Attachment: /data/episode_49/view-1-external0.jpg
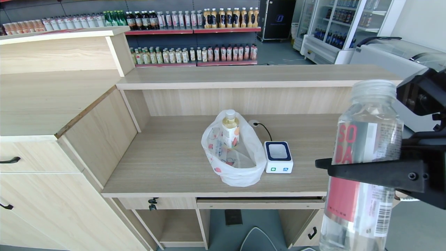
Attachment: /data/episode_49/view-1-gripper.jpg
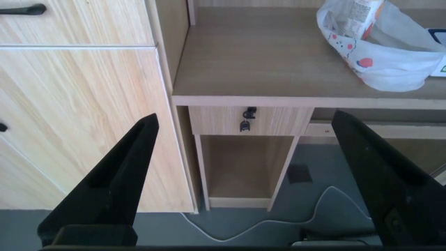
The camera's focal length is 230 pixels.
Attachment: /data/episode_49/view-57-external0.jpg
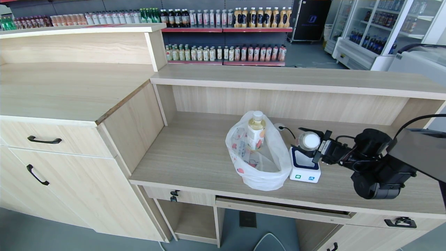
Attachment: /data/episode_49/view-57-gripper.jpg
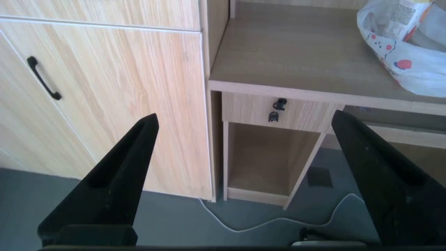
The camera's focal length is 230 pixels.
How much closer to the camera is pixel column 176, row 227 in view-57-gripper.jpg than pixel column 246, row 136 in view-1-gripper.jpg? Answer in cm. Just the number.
15.0

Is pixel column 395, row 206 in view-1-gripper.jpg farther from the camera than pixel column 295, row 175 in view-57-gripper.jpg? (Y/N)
N

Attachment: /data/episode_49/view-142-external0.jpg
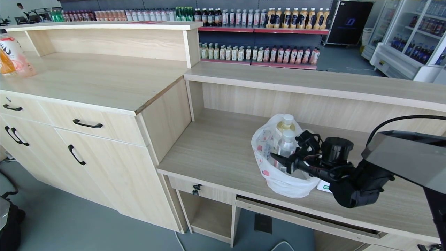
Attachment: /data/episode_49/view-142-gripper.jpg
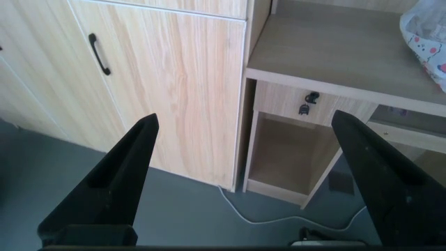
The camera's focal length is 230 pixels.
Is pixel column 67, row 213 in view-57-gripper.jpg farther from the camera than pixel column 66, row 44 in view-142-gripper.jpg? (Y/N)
N

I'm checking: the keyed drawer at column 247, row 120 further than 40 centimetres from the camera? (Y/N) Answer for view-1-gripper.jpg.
Y

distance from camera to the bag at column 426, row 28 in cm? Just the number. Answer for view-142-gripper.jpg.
58.7

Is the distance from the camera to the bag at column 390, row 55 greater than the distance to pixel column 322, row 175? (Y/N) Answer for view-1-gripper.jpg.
N

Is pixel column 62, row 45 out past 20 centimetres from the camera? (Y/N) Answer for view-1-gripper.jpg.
Y

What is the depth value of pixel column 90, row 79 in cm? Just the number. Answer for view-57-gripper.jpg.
55.9

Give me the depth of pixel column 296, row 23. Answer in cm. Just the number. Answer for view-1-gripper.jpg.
69.3

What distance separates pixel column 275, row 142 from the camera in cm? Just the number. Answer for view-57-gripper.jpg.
111.0

